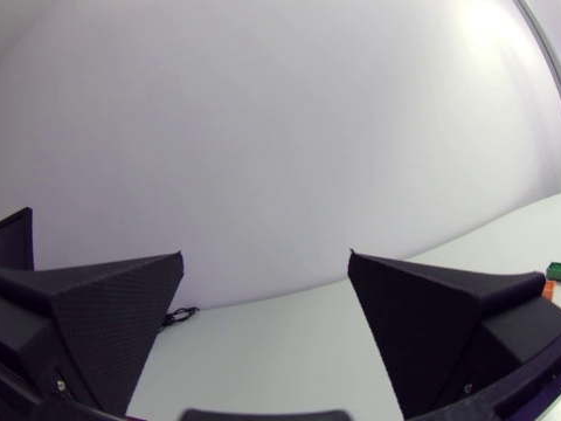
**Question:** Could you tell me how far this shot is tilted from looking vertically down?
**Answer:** 88 degrees

